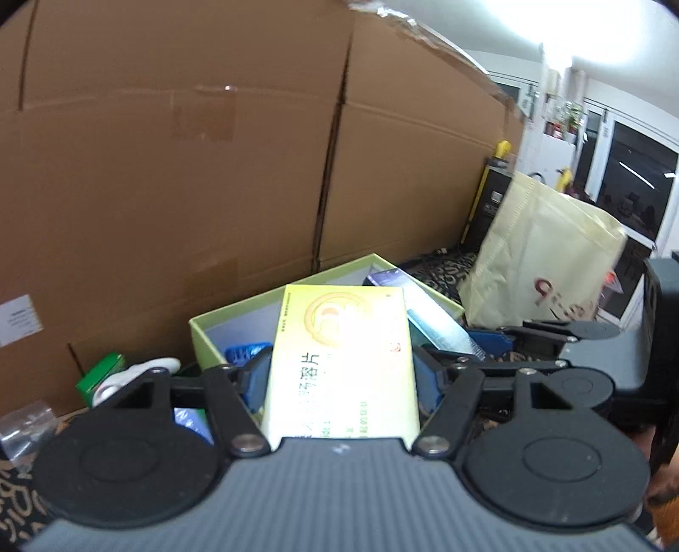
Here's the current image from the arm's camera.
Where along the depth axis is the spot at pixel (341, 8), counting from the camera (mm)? 259 millimeters
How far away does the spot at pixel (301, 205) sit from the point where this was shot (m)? 0.368 meters
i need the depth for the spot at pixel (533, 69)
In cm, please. 184.5 centimeters
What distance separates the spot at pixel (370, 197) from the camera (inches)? 17.9 inches
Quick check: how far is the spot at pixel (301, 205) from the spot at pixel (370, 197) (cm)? 13.0 centimeters
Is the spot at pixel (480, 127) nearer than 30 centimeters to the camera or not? no
